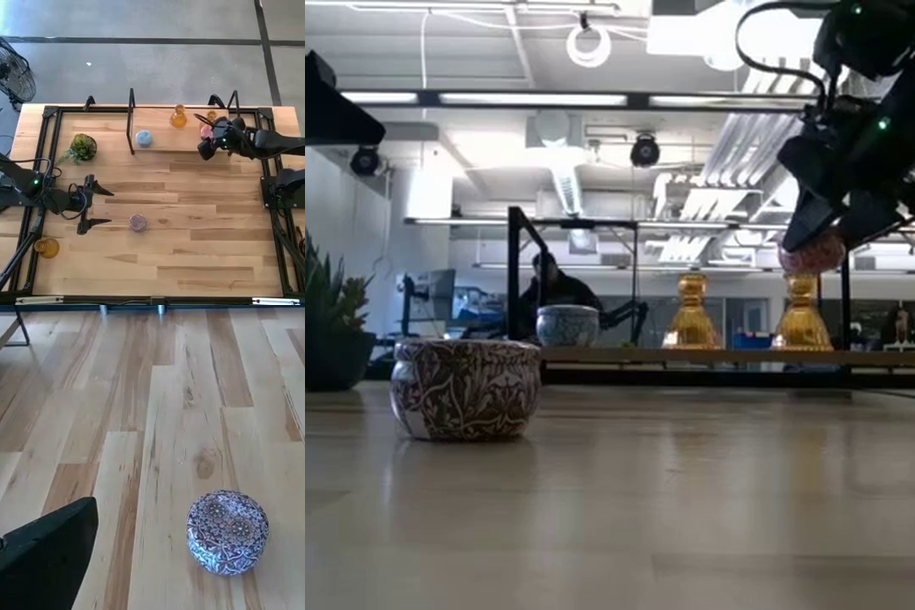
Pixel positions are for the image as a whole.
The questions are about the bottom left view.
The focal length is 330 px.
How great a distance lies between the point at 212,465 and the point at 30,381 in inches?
11.59

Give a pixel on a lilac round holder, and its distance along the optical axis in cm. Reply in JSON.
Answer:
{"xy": [228, 529], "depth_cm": 23.7}

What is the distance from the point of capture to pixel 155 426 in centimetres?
38.8

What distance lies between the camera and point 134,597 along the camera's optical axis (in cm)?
24.8

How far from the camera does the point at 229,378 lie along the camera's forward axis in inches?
17.90

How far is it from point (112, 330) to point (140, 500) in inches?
15.14

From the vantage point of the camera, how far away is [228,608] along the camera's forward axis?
0.234 meters

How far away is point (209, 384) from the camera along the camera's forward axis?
0.447 meters

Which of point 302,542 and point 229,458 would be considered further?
point 229,458

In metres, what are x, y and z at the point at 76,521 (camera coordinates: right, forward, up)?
(-0.021, 0.094, -0.018)

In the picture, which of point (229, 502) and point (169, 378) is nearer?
point (229, 502)

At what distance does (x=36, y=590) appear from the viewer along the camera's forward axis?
0.076m

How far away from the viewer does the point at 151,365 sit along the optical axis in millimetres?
489

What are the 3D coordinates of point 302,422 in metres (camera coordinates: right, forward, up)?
(0.180, 0.375, 0.043)

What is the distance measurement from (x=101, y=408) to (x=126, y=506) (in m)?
0.159

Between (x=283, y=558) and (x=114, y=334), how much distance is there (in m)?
0.465

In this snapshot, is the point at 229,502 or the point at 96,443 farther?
the point at 96,443

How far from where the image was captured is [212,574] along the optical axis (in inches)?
10.02
